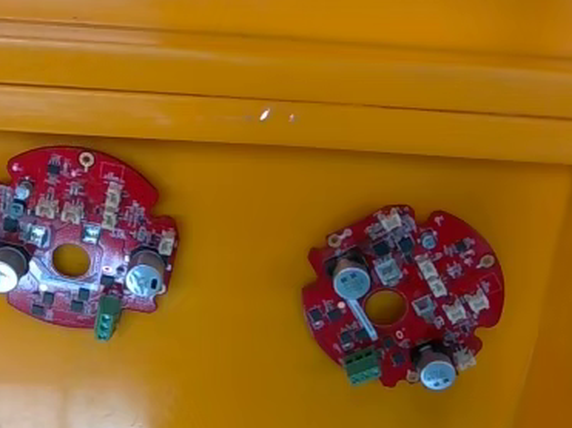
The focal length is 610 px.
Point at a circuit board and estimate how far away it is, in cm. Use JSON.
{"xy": [444, 280], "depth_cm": 27.7}
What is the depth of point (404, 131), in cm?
20.5
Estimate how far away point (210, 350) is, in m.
0.30
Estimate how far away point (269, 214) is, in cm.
28.0
